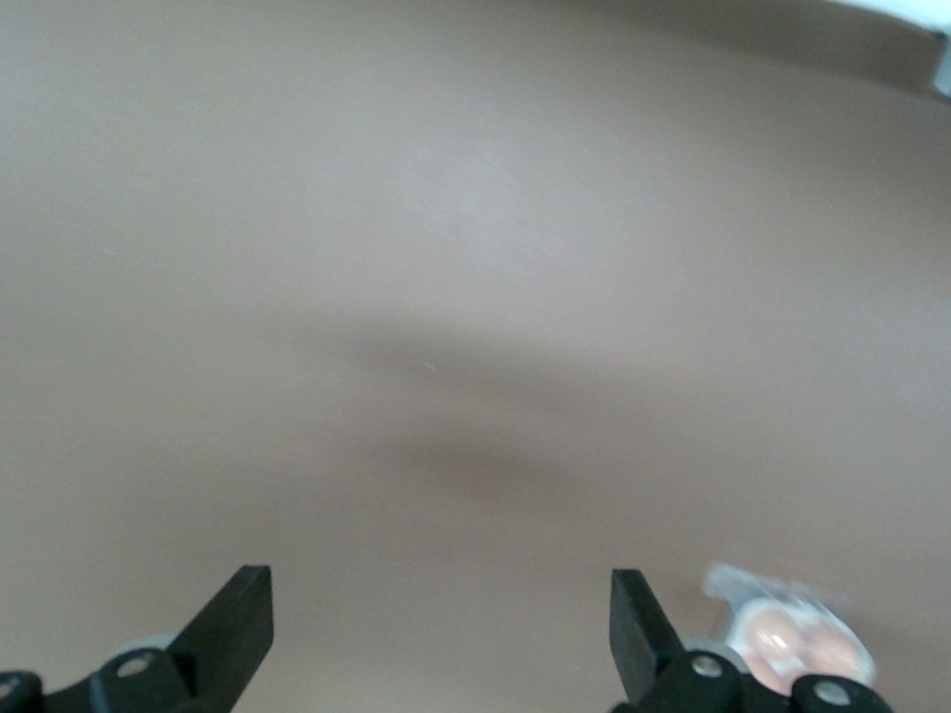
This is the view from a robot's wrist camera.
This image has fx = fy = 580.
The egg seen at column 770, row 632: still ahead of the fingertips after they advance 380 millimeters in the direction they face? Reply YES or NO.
NO.

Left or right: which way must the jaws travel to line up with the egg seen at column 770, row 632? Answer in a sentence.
Relative to the end effector, the egg seen at column 770, row 632 falls on the right.

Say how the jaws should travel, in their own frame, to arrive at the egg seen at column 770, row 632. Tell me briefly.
Move 251 millimeters right, 188 millimeters down and 295 millimeters forward.

